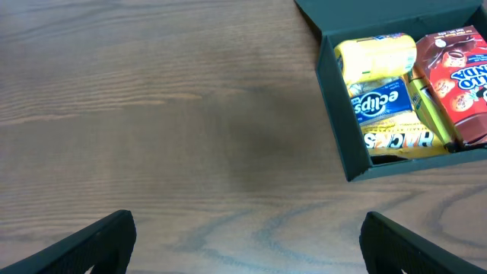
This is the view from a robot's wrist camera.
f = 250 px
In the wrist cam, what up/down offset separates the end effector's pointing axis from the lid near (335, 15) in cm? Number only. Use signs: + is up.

+7.5

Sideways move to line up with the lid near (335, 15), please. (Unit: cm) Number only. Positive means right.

+12.7

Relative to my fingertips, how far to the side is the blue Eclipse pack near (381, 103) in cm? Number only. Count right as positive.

+17.3

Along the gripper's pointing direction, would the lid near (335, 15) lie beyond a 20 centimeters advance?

yes

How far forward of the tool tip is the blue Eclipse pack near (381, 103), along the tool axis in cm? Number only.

23.0

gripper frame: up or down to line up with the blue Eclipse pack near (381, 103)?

down

